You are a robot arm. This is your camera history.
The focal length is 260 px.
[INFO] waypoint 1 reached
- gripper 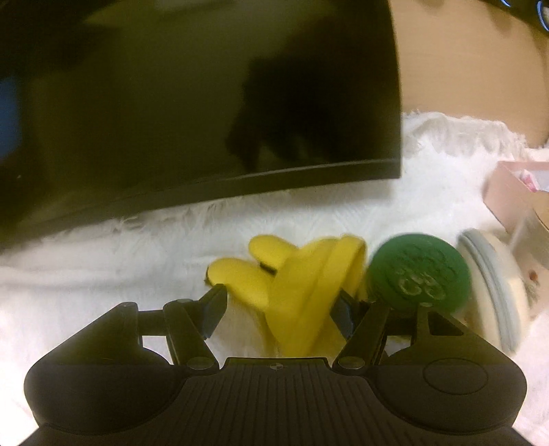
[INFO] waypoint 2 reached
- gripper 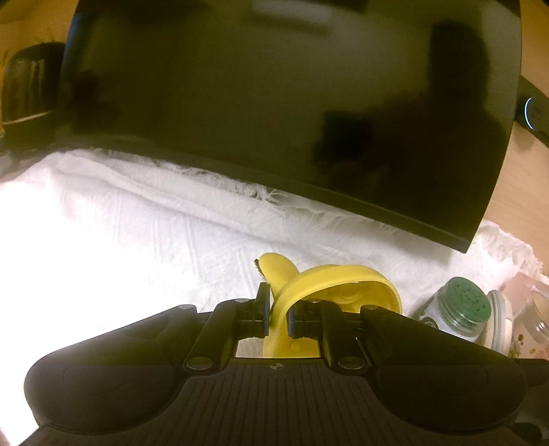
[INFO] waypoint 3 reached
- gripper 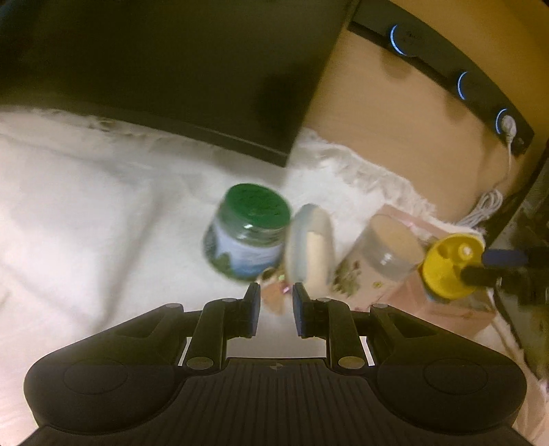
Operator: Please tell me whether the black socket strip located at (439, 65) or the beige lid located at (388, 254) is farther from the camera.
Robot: The black socket strip
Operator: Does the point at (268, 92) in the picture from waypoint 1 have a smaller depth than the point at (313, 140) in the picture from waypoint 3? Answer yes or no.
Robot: Yes
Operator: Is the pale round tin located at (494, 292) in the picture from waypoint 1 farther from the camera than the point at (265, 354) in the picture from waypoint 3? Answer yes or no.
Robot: No
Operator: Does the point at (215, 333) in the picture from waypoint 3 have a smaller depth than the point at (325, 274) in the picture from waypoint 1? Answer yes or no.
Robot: Yes
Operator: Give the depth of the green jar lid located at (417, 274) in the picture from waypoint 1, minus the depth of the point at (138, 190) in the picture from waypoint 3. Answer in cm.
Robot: -12.2 centimetres
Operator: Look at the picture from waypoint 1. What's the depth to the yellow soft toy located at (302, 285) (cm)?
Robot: 12.3 centimetres
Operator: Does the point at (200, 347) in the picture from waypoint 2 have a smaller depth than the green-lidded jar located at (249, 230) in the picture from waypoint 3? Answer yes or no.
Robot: Yes
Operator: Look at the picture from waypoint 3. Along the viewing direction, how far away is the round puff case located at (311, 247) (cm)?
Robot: 21.7 centimetres
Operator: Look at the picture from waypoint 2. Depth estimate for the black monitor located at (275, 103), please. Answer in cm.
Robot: 25.5 centimetres
